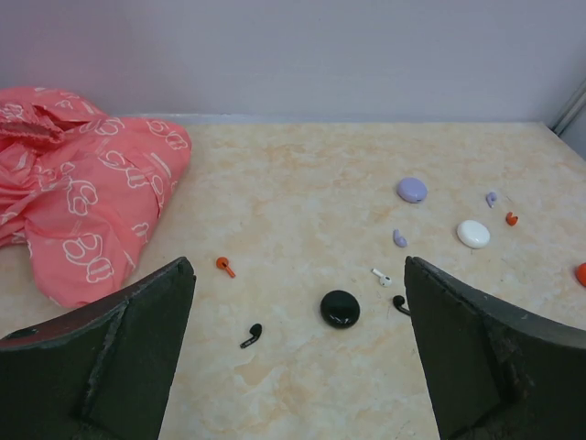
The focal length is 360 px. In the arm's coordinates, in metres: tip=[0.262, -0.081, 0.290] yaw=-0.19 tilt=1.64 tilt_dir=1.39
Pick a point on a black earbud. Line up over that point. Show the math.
Black earbud: at (397, 300)
Going straight down, the gripper lands at: (264, 435)
Gap right in the image: about 0.159 m
Gap up in the image: about 0.157 m
Image right, in the arm's axes = (cos(yaw), sin(yaw)) = (cos(-0.19), sin(-0.19)) = (0.982, -0.189)
Image up, in the arm's axes = (-sin(yaw), cos(yaw)) = (0.189, 0.982)
Move = gap right * image right + gap up * image up = 0.159 * (0.982, -0.189) + 0.157 * (0.189, 0.982) = (0.186, 0.124) m
Target = tip + move = (0.262, -0.081) + (0.186, 0.124) = (0.448, 0.043) m
Length of the move = sqrt(0.186^2 + 0.124^2) = 0.224 m
Lined up already (within 0.02 m)? 0.224 >= 0.02, so no
